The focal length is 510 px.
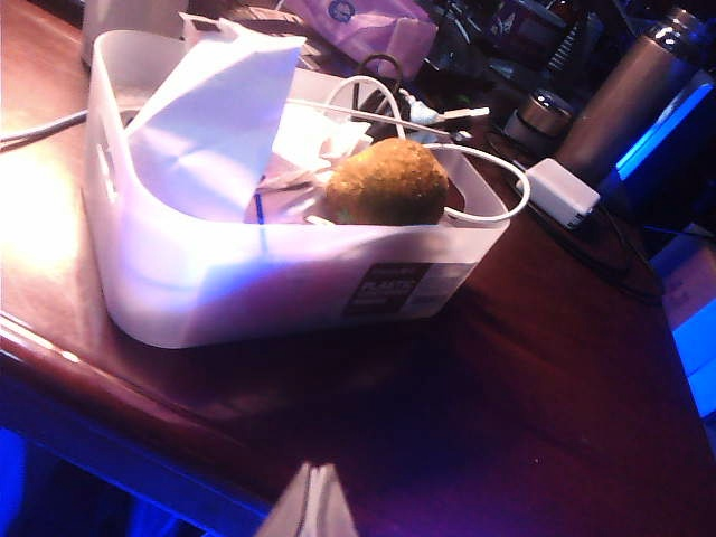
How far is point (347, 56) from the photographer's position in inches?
21.59

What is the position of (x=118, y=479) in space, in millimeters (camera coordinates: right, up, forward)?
(-114, -96, 233)

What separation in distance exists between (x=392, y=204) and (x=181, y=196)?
0.10 metres

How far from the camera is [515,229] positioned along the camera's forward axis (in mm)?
498

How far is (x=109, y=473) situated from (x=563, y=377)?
0.29 metres

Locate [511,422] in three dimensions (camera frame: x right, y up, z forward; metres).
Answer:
(0.090, -0.095, 0.318)

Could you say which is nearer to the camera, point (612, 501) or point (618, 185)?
point (612, 501)

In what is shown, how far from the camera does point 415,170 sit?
267 mm

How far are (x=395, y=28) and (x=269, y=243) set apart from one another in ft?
1.22

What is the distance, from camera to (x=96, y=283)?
25.6 cm

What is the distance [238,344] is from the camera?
269 millimetres

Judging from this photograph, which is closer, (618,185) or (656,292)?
(656,292)

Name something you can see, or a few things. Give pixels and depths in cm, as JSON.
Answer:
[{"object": "translucent box", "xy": [225, 281], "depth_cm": 22.6}, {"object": "fuzzy brown kiwi", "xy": [386, 185], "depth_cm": 26.1}]

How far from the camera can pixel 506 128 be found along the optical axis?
0.68 meters

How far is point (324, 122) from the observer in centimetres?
33.2

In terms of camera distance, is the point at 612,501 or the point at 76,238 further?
the point at 612,501

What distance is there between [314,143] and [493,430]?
0.661ft

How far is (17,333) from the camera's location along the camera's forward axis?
0.22 m
